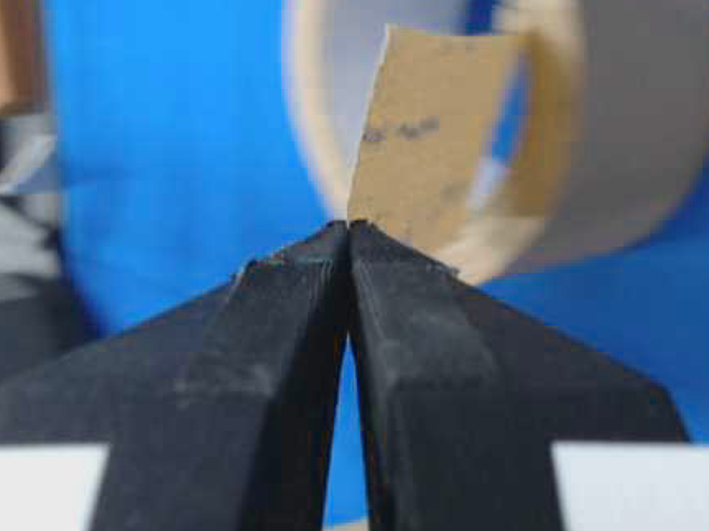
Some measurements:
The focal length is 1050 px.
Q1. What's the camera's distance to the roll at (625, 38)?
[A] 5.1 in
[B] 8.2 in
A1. [B] 8.2 in

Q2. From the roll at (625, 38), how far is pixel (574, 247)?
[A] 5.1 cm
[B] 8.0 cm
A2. [A] 5.1 cm

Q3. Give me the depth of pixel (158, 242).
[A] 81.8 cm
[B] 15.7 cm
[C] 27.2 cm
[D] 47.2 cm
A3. [D] 47.2 cm

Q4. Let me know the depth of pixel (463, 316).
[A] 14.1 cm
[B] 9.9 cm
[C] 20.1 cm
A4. [B] 9.9 cm

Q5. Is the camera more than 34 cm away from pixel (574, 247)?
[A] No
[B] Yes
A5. [A] No

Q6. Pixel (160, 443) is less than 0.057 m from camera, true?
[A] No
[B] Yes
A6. [A] No

